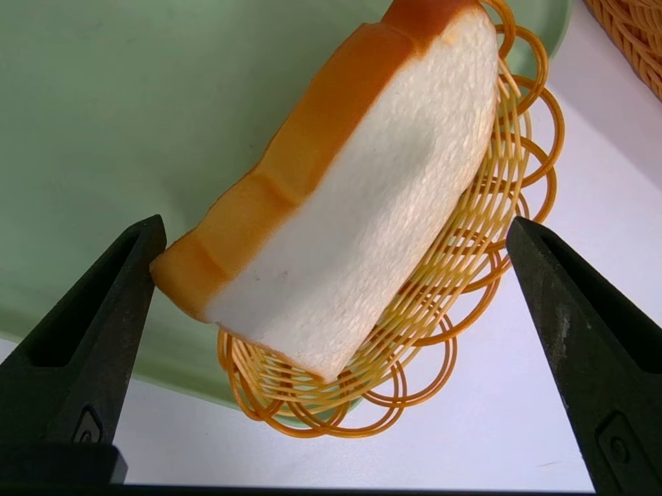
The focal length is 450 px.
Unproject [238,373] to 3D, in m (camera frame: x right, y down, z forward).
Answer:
(-0.035, 0.047, 0.166)

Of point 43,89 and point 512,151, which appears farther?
point 512,151

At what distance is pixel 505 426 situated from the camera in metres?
0.308

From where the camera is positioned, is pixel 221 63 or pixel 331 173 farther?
pixel 221 63

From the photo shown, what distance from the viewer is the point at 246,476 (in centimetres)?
23.5

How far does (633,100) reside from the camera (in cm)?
28.4

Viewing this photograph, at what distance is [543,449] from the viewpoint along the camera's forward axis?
1.084ft

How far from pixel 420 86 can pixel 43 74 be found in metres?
0.136

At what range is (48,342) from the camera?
7.4 centimetres

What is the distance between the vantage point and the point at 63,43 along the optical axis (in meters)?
0.157

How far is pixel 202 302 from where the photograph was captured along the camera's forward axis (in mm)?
114

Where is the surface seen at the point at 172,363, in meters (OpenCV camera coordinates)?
(-0.074, 0.054, 0.202)

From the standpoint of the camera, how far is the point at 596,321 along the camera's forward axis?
0.085 meters

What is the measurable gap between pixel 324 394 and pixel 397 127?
0.376 ft

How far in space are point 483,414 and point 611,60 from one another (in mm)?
227

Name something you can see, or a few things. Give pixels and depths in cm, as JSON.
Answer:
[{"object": "bread", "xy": [348, 186], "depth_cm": 13.7}, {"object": "small yellow wicker dish", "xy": [473, 275], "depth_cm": 20.7}]

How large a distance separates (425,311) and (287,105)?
0.111 meters

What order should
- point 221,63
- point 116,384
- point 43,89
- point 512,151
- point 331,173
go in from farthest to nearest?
1. point 512,151
2. point 221,63
3. point 43,89
4. point 331,173
5. point 116,384
